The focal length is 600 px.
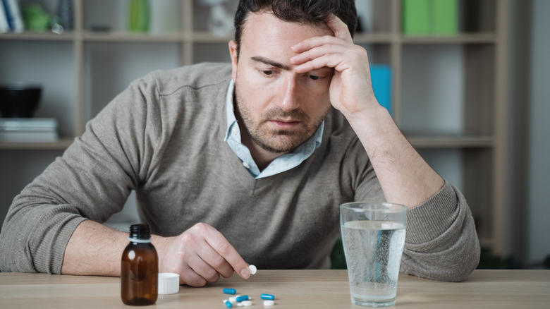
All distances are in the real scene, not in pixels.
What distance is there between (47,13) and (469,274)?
8.70ft

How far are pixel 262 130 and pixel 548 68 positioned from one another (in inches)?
88.7

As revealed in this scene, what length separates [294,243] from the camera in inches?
63.8

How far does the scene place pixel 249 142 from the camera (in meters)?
1.58

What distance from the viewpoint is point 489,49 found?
3215mm

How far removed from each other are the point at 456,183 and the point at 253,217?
225 cm

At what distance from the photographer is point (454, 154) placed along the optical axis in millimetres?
3520

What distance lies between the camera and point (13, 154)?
3.18 metres

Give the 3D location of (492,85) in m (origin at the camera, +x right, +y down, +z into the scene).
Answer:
(1.18, -0.38, 3.23)

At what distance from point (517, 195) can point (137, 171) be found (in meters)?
2.51

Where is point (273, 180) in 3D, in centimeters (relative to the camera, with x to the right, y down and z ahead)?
(0, 7, 154)

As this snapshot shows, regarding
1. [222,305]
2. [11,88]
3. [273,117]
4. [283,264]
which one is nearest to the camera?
[222,305]

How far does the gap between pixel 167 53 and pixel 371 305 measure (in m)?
2.55

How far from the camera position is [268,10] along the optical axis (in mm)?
1428

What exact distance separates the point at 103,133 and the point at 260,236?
1.60 ft

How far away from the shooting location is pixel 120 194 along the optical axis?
1.49 m

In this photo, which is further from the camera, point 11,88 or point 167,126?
point 11,88

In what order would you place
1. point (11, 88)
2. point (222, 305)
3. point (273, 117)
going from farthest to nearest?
point (11, 88) > point (273, 117) > point (222, 305)

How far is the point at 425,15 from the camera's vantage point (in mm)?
3123

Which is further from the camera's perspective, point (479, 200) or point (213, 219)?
point (479, 200)

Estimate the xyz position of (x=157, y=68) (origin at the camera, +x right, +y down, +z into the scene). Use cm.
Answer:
(-64, -47, 325)

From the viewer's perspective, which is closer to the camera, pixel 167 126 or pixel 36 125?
pixel 167 126

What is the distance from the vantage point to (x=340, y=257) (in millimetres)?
2855
